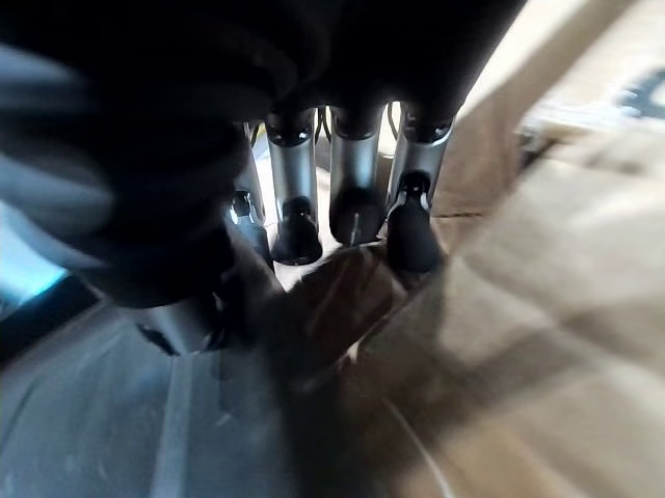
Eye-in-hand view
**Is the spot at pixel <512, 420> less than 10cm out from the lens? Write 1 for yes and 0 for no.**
1

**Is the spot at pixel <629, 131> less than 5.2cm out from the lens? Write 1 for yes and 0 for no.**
0

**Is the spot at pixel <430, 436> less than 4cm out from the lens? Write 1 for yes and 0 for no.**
0

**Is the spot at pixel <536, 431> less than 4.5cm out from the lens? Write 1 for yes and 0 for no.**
0

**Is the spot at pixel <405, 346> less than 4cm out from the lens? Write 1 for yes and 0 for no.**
0

